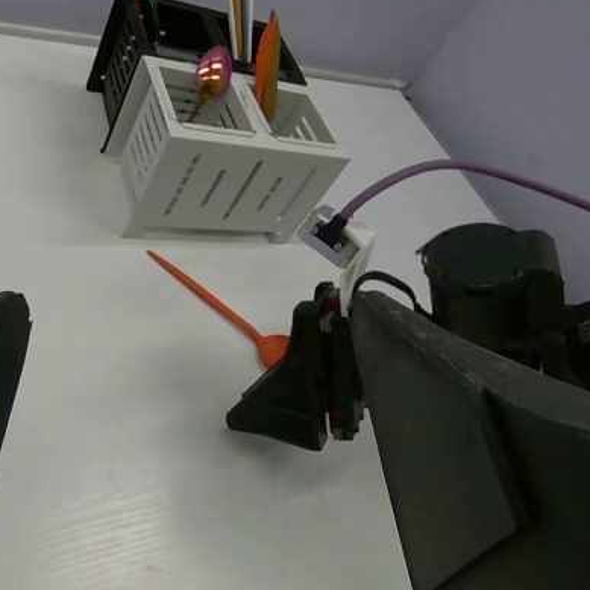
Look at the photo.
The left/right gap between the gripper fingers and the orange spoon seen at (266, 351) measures 2.1 in right.
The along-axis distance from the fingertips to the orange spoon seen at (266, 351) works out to 6.7 in.
